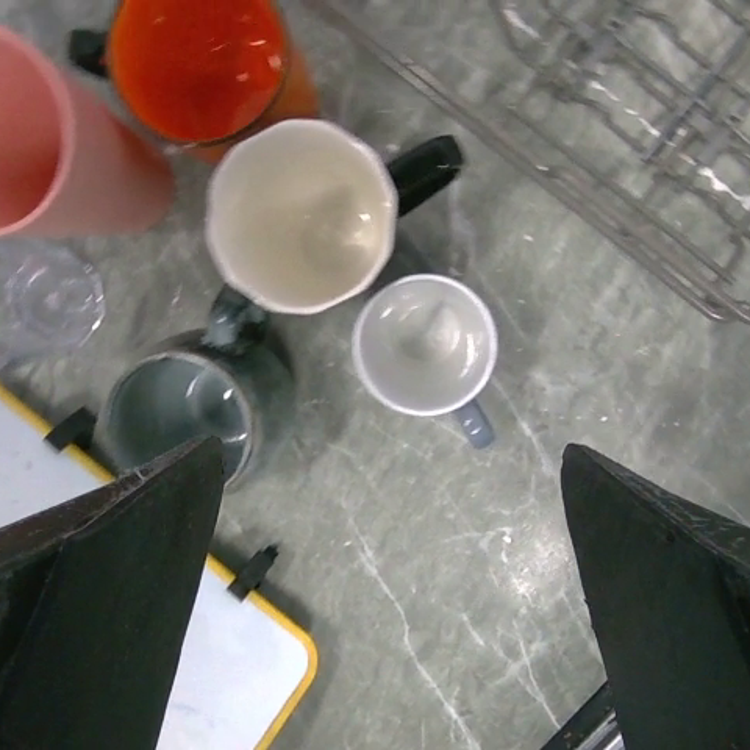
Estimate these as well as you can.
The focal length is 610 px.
If someone behind the camera can't find the dark grey mug at (180, 414), should I say check to the right or left of the light grey mug at (427, 344)?
Left.

To slide the orange mug at (196, 55) away from the centre of the photo, which side of it should I push, left or right?
Right.

To avoid crossing, the arm entering from the image's right edge should take which object, the light grey mug at (427, 344) or the orange mug at (196, 55)?
The light grey mug.

